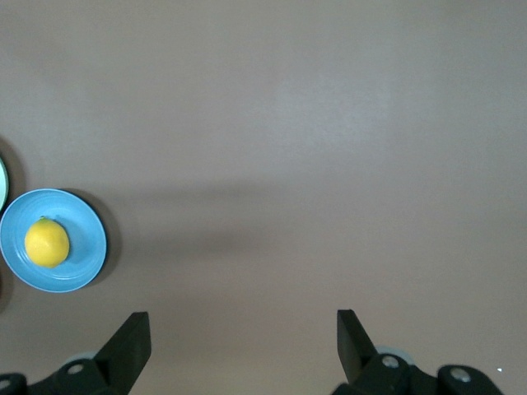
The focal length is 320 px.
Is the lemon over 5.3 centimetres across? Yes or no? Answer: yes
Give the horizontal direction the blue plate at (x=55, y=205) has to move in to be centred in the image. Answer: right
